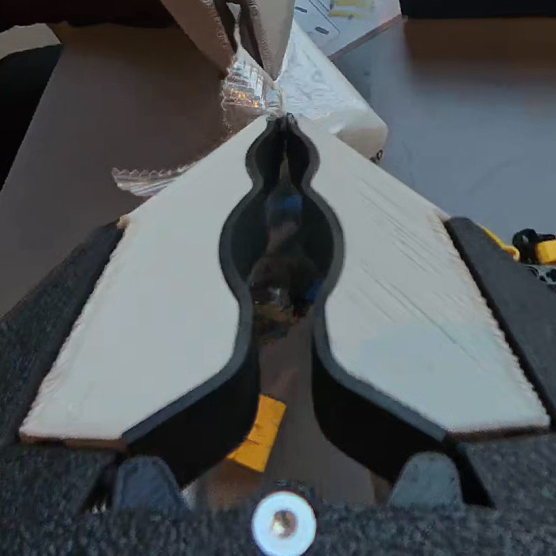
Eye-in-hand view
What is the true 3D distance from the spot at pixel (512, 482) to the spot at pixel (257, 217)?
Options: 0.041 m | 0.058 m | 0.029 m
0.058 m
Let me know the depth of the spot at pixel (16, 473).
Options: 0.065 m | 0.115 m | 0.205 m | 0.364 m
0.065 m
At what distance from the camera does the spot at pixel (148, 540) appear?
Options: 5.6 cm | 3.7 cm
5.6 cm
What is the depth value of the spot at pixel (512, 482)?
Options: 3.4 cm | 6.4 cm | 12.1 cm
6.4 cm
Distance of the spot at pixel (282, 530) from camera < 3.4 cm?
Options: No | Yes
No
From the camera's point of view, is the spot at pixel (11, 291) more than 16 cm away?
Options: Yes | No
Yes
